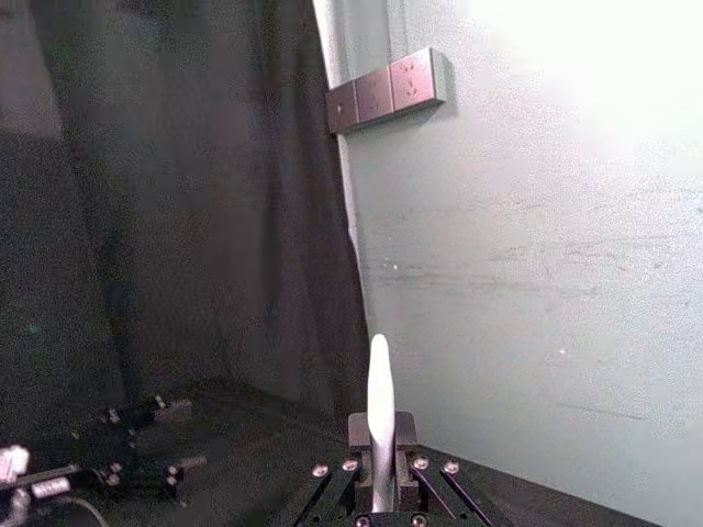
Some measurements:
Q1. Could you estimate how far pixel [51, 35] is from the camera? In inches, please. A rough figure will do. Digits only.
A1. 27

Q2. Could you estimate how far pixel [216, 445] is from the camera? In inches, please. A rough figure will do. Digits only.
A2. 23

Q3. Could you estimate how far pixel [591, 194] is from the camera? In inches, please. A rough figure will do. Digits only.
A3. 25

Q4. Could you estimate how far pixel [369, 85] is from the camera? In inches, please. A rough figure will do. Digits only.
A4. 33

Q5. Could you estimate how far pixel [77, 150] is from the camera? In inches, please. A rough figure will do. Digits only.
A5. 28

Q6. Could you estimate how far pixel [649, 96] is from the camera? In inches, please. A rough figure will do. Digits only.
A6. 22

